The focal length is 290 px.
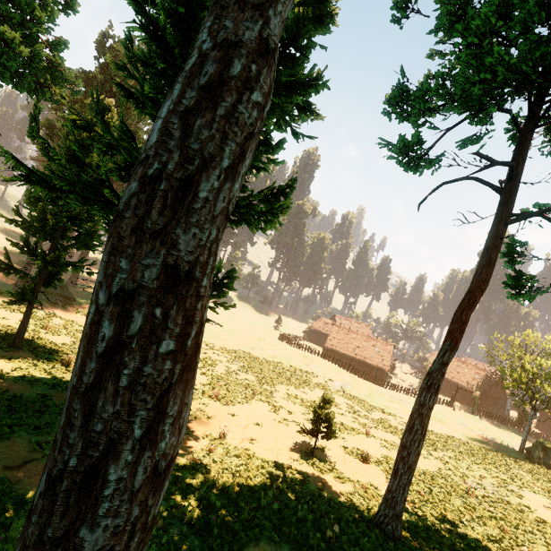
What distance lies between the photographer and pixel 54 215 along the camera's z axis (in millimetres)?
17696

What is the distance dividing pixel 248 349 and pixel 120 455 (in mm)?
38554

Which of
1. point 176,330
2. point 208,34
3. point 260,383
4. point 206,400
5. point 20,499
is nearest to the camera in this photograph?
point 176,330

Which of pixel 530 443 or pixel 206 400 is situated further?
pixel 530 443

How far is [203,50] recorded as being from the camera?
8.97 feet

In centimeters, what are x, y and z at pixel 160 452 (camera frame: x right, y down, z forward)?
(-99, 154, 247)

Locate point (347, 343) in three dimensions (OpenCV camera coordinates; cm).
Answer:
(1420, 1355, 5658)

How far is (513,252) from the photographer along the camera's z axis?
11788mm

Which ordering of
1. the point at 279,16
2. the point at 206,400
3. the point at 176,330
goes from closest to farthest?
the point at 176,330
the point at 279,16
the point at 206,400

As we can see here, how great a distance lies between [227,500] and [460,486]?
15700mm

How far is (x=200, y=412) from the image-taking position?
18108mm

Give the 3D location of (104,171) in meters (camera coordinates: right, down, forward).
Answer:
(-5.32, -3.22, 8.99)

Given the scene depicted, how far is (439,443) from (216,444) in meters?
22.7

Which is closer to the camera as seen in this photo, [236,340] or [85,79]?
[85,79]

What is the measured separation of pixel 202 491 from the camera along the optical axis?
10134 mm

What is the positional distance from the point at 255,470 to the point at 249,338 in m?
32.8

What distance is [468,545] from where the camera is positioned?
11.3 m

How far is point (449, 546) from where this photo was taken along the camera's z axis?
35.5 feet

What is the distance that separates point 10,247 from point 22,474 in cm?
5063

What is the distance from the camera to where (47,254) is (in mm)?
17797

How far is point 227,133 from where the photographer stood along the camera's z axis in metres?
2.67

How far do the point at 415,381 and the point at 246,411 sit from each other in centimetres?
5781
